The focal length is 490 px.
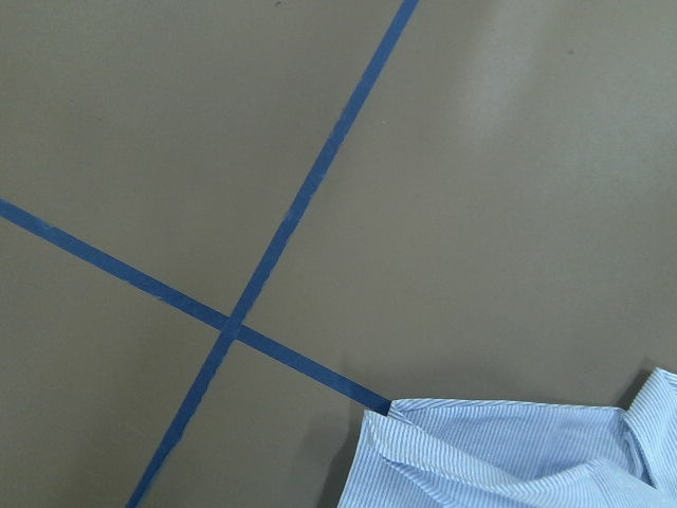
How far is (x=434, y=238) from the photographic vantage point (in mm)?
330

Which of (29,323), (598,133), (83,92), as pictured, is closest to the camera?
(29,323)

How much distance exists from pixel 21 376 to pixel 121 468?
8.3 cm

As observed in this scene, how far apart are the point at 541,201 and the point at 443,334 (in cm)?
11.5

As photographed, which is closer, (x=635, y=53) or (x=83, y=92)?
(x=83, y=92)

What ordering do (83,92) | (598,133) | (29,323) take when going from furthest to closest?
(598,133) > (83,92) > (29,323)

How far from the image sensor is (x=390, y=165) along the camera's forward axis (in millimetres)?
335

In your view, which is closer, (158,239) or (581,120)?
(158,239)

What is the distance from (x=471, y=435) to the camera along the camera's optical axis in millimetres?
316

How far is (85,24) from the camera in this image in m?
0.33

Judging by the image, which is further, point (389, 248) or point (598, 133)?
point (598, 133)

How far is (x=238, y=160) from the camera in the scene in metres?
0.33

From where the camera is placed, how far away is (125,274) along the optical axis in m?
0.31

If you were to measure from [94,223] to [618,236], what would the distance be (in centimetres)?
35.1

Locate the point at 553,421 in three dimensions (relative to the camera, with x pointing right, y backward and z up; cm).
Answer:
(13.9, -31.8, -10.7)

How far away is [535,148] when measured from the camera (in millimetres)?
345

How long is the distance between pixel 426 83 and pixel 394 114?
3.4cm

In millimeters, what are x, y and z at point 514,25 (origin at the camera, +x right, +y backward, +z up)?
(127, -356, 167)

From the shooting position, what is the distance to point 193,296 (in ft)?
1.03

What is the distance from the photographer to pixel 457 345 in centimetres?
32.2

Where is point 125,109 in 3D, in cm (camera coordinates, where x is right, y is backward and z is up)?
(-14.2, -32.7, 9.8)

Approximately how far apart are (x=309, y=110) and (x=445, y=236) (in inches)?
4.97

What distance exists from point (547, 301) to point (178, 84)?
28.9 centimetres
